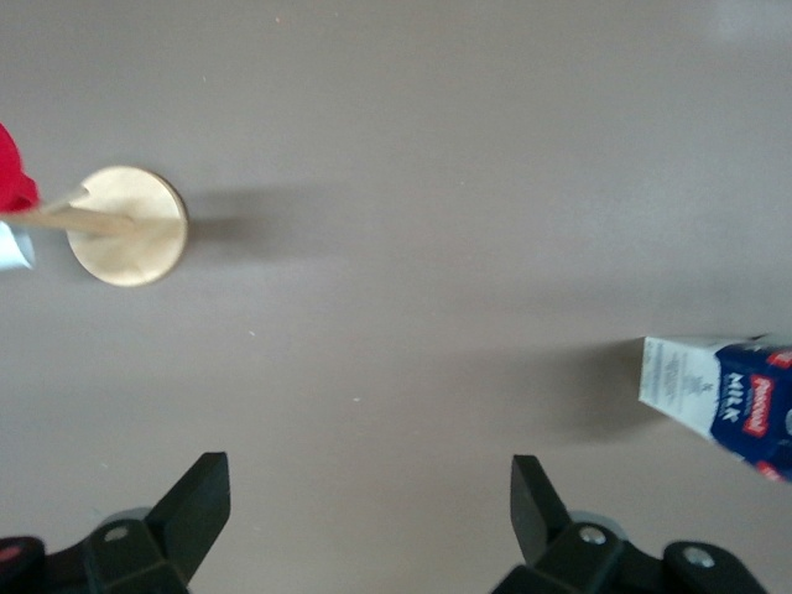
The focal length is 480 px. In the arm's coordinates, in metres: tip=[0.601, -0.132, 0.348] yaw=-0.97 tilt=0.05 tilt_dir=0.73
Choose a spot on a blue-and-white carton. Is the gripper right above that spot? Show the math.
Blue-and-white carton: at (724, 386)
Going straight down, the gripper lands at: (393, 348)
Gap right in the image ≈ 0.278 m
Gap up in the image ≈ -0.021 m
Image right, in the arm's axes = (cos(yaw), sin(yaw)) = (cos(-0.97), sin(-0.97)) = (0.565, -0.825)
Image up, in the arm's axes = (-sin(yaw), cos(yaw)) = (0.825, 0.565)
Move = gap right * image right + gap up * image up = 0.278 * (0.565, -0.825) + (-0.021) * (0.825, 0.565) = (0.140, -0.241) m
New position = tip + move = (0.601, -0.132) + (0.140, -0.241) = (0.741, -0.373) m
Distance to move = sqrt(0.140^2 + (-0.241)^2) = 0.279 m
Lined up (within 0.02 m)? 0.279 >= 0.02, so no
